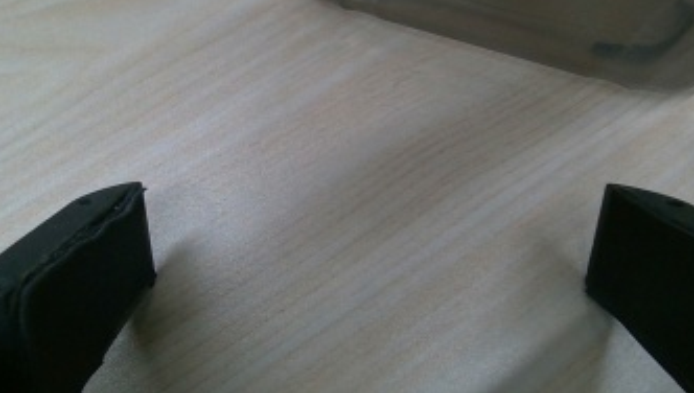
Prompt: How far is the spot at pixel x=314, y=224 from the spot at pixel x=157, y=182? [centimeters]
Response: 4.0

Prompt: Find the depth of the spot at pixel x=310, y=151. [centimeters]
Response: 11.5

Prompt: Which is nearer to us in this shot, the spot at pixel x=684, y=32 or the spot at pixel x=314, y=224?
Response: spot at pixel x=314, y=224

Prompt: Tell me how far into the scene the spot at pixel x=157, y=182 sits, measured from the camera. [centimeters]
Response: 10.9

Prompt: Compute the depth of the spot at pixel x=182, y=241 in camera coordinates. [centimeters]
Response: 10.4

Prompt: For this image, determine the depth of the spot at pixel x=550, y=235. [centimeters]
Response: 10.9

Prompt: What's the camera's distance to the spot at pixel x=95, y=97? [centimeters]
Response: 11.8

